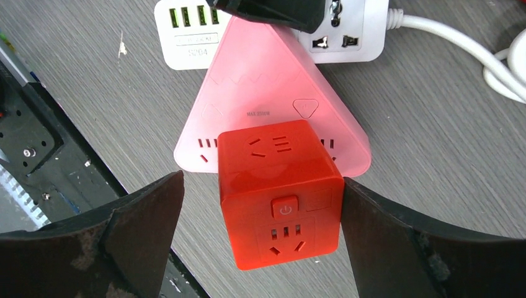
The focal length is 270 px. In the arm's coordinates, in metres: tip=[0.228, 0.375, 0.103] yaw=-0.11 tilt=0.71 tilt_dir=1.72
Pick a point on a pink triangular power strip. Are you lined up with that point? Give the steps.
Pink triangular power strip: at (265, 87)
Spot straight below the gripper: (258, 180)
Error right in the image ≈ -0.005 m (as if seen from straight overhead; perspective puts the point's pixel right of the landing spot)
Error up in the image ≈ 0.051 m
Image right, in the arm's axes = (cos(yaw), sin(yaw)) = (cos(-0.11), sin(-0.11)) = (0.994, -0.110)
Image up, in the arm's axes = (-sin(yaw), cos(yaw)) = (0.110, 0.994)
Move = error right * image right + error up * image up = -0.005 * (0.994, -0.110) + 0.051 * (0.110, 0.994) = (0.001, 0.051) m
New position = tip + move = (0.228, 0.375) + (0.001, 0.051) = (0.229, 0.426) m
Distance to move = sqrt(0.001^2 + 0.051^2) = 0.051 m
Lined up (within 0.02 m)? 0.051 >= 0.02, so no
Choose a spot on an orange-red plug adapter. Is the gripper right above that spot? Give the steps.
Orange-red plug adapter: at (280, 177)
Spot straight below the gripper: (258, 180)
Error right in the image ≈ 0.014 m
Error up in the image ≈ 0.008 m
Image right, in the arm's axes = (cos(yaw), sin(yaw)) = (cos(-0.11), sin(-0.11)) = (0.994, -0.110)
Image up, in the arm's axes = (-sin(yaw), cos(yaw)) = (0.110, 0.994)
Move = error right * image right + error up * image up = 0.014 * (0.994, -0.110) + 0.008 * (0.110, 0.994) = (0.015, 0.006) m
New position = tip + move = (0.228, 0.375) + (0.015, 0.006) = (0.243, 0.381) m
Distance to move = sqrt(0.015^2 + 0.006^2) = 0.016 m
Lined up (within 0.02 m)? 0.016 < 0.02, so yes
